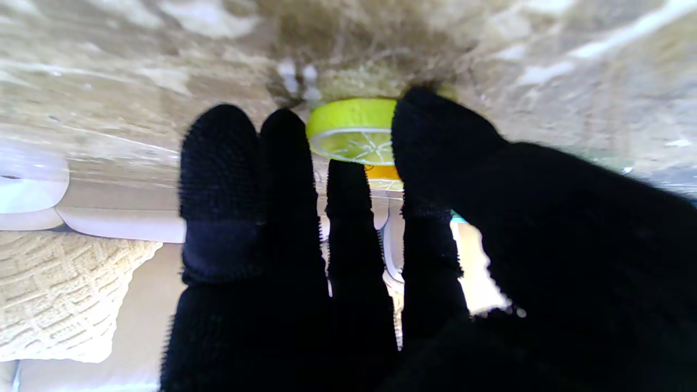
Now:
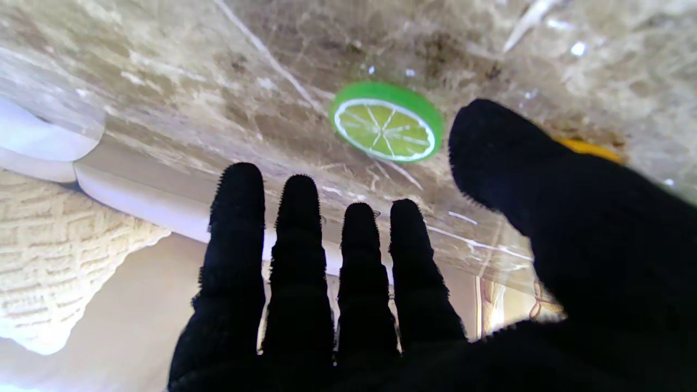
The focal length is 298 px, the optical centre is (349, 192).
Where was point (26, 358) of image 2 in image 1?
[86, 369]
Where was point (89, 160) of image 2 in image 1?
[67, 201]
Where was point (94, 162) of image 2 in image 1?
[72, 202]
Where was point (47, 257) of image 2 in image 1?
[68, 292]
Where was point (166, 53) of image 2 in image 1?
[96, 149]
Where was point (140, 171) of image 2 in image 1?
[116, 200]
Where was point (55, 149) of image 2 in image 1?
[34, 201]
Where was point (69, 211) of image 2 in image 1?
[69, 250]
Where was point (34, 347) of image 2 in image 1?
[88, 359]
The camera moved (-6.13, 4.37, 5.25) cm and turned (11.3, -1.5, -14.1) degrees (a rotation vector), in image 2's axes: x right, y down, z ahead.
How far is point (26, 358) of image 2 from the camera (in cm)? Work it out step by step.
Match in image 1: (86, 369)
Lens distortion: too large to triangulate
Depth ≈ 30.3 cm
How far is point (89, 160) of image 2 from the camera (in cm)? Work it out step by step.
Match in image 1: (67, 201)
Lens distortion: small
Without the rotation = (67, 201) rotated by (-11.3, 1.5, 14.1) degrees = (80, 192)
Parallax in y = 192 - 160 = 32 px
Pixels from centre = 192 - 192 = 0 px
Depth = (focal length × move down - pixels from centre × move ahead) / parallax = (298 × 4.37 - 0 × 5.25) / 32 = (1302.26 - 0) / 32 = 1302.26 / 32 = 40.7 cm
